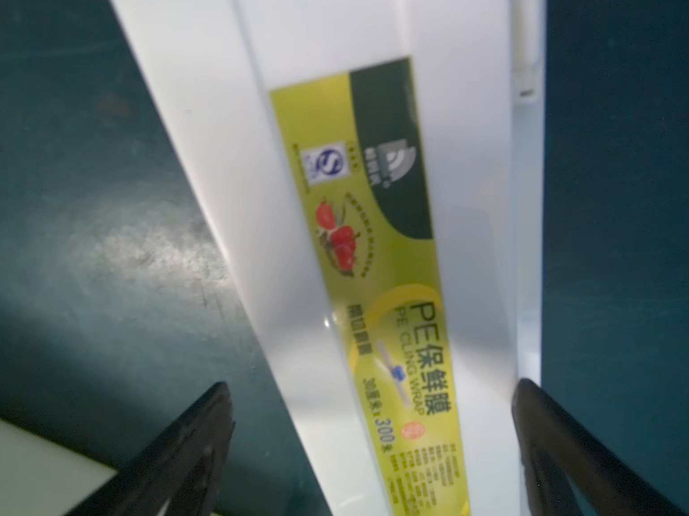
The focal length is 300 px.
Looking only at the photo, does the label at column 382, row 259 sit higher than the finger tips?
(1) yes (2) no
1
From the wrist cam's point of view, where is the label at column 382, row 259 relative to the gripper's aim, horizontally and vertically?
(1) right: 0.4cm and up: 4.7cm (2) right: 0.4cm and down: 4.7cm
1
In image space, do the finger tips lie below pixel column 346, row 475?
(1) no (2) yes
1
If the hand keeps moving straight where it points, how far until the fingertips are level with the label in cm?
0.6cm
